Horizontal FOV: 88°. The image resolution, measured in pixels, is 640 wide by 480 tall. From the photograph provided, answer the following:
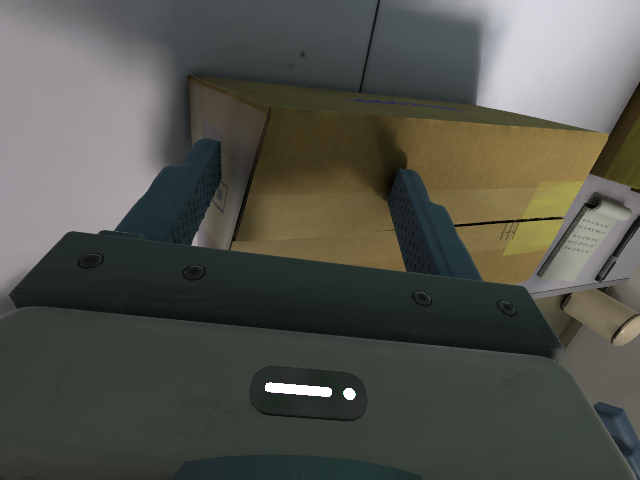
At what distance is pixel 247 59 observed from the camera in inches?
8.76

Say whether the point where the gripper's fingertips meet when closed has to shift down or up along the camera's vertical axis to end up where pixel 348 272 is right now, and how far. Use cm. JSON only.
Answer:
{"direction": "down", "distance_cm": 4.0}

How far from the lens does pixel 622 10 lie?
0.325m

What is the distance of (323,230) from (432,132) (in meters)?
0.072

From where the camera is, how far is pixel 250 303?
67 millimetres

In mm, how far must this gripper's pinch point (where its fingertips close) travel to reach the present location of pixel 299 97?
45

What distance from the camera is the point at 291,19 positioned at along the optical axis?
0.221m

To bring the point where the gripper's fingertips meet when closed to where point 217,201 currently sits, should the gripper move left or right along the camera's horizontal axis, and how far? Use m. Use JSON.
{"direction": "left", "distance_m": 0.050}

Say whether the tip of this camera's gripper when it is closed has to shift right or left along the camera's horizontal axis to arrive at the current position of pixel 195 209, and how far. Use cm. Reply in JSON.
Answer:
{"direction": "left", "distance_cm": 4.0}

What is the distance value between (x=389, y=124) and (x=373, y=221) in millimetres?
48

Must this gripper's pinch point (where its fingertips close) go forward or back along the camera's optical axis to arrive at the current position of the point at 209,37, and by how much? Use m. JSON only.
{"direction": "forward", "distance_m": 0.048}

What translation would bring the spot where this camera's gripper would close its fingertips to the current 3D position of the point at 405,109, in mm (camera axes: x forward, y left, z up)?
(25, -53, 41)

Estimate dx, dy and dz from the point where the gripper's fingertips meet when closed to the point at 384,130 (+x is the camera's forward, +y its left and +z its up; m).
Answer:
(-0.008, -0.035, 0.018)

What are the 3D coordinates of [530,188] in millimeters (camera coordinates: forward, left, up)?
(215, -136, 33)

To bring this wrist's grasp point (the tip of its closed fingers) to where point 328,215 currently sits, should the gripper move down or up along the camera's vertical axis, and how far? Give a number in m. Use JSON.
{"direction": "down", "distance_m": 0.020}

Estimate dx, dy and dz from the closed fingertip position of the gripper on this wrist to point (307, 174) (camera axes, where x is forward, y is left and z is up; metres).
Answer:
(-0.015, 0.000, -0.003)

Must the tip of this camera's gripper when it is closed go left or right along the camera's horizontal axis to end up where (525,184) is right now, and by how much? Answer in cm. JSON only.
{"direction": "right", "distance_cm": 13.5}

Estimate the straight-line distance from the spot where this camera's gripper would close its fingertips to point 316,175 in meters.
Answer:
0.014

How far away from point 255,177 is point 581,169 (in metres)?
0.223

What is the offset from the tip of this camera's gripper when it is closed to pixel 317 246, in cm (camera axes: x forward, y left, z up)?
(0.9, -0.4, -3.5)
